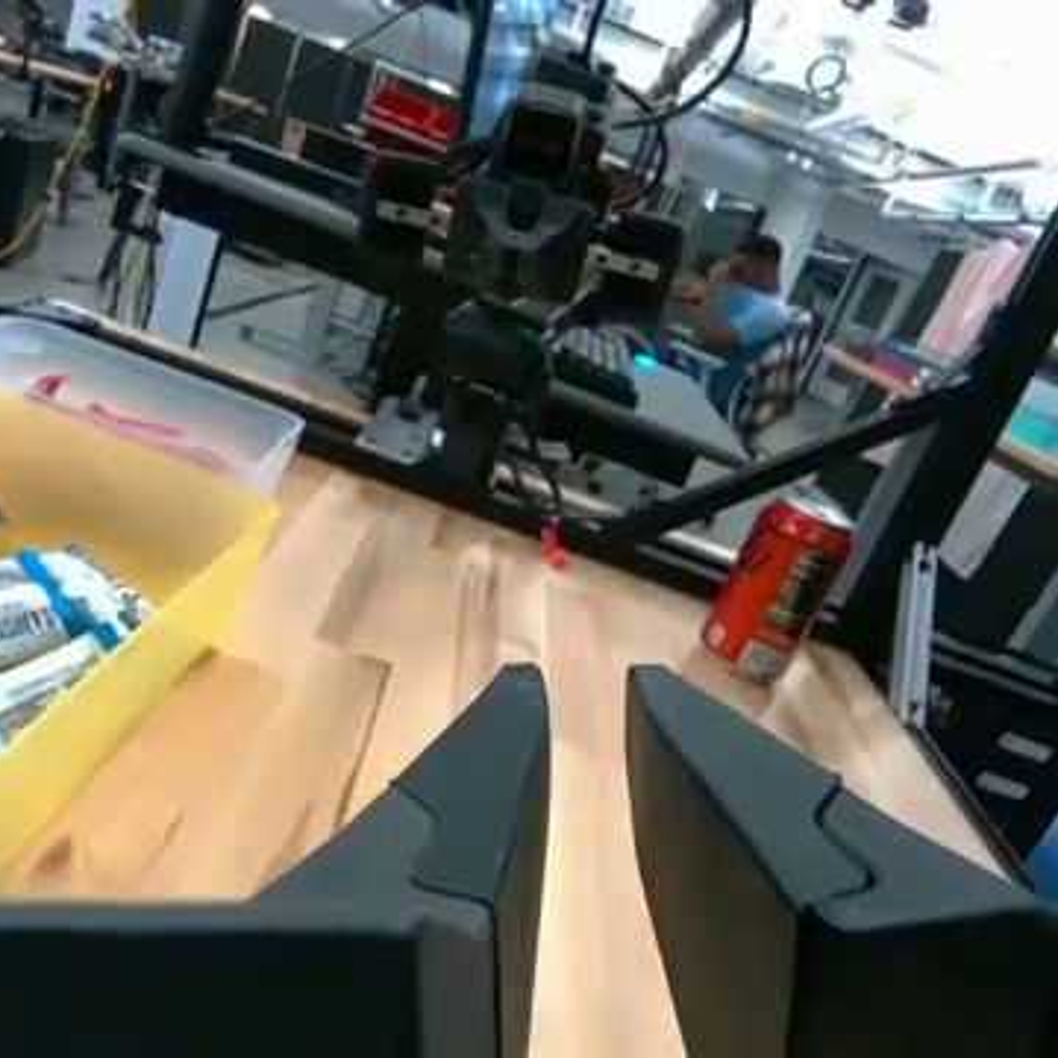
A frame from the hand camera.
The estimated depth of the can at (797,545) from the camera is 61.6 centimeters.
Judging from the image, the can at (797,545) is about 12.7 centimeters long.
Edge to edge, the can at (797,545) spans 6.3 centimeters.
